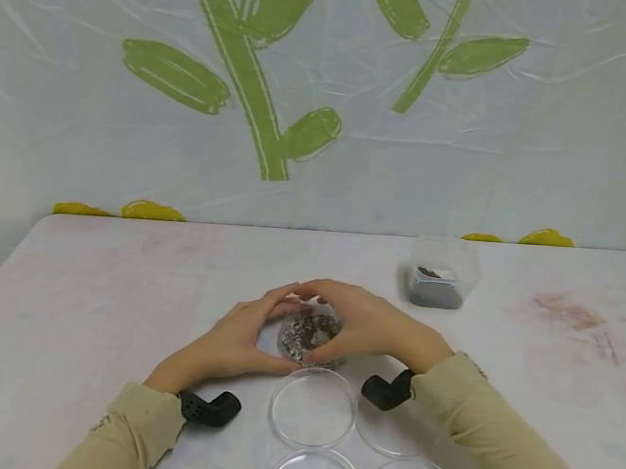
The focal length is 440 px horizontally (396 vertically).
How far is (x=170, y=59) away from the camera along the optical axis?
491 mm

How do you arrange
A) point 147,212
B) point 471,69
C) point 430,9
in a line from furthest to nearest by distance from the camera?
point 147,212
point 471,69
point 430,9

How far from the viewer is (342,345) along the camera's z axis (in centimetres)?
45.4

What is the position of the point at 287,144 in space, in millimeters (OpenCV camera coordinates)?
(-33, -128, 576)

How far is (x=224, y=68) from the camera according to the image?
19.88 inches

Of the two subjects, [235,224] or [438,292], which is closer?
[438,292]

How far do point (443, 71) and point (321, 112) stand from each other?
0.150 m

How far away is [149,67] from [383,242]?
408mm

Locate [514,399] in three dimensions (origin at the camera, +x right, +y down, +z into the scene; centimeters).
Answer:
(23.7, 21.2, 51.1)

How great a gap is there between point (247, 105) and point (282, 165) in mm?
100

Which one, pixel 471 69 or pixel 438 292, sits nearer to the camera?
pixel 471 69

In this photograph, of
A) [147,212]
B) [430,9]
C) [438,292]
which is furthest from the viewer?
[147,212]

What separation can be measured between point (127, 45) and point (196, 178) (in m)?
0.210

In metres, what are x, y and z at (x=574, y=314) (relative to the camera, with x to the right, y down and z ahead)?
(0.361, 0.121, 0.589)

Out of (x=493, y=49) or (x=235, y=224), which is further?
(x=235, y=224)

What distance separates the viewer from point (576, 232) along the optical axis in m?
0.669

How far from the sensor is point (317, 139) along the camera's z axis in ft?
1.827

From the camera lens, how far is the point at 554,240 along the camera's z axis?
68.9 cm

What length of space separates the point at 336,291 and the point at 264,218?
24.5 cm

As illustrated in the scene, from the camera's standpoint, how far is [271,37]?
47.5cm

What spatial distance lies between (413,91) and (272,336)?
35.7 cm

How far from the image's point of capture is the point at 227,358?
47.6 cm

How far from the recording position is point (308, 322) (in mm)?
565
